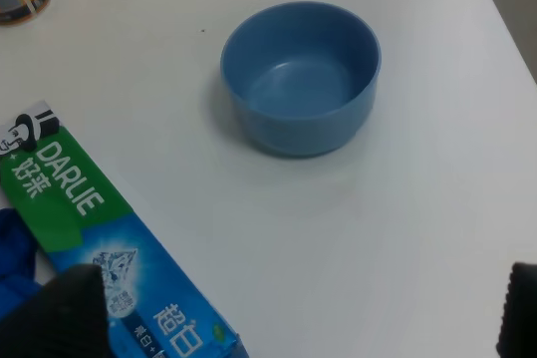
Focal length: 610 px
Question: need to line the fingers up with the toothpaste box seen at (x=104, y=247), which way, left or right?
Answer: left

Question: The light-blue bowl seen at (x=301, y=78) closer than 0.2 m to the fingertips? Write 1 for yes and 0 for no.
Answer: 0

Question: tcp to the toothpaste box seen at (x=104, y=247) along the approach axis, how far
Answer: 23.6 cm

